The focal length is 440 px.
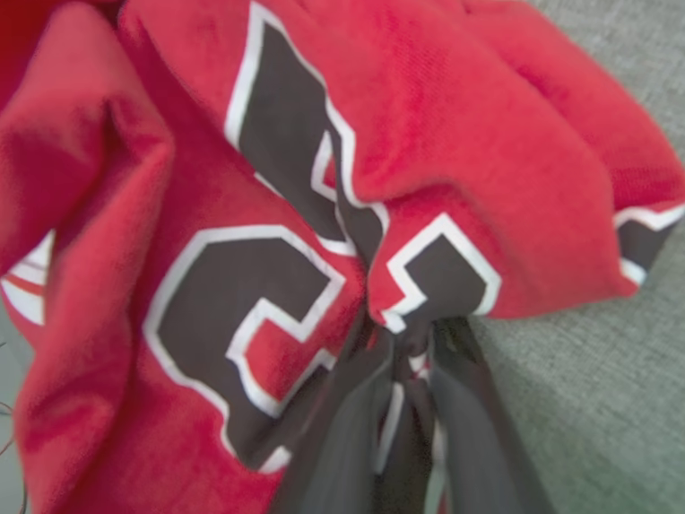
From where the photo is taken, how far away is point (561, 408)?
0.270 ft

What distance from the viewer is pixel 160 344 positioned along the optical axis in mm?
96

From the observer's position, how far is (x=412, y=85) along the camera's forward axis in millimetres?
73

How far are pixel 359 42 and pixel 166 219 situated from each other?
53 millimetres

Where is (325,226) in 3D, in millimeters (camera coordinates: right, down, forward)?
(-4, -6, 92)

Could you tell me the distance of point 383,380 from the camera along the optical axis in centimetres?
7.5

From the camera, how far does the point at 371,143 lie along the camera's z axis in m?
0.075

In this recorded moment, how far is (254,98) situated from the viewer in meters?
0.087

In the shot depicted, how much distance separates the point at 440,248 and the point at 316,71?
0.039 meters

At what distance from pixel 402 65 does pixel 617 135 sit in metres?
0.038

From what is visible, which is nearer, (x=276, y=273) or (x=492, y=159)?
(x=492, y=159)

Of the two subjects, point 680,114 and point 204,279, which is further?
point 204,279

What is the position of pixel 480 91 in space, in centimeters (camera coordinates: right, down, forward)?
(2.2, -2.7, 6.9)

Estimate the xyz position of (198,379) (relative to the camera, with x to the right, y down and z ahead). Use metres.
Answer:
(-0.030, 0.026, 0.095)

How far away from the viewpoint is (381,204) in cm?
8.0

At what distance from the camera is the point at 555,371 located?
8.3cm

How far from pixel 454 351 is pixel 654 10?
7.4 cm

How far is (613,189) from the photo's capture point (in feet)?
0.224

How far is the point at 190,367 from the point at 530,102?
8.2 cm

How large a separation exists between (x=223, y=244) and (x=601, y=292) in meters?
0.072
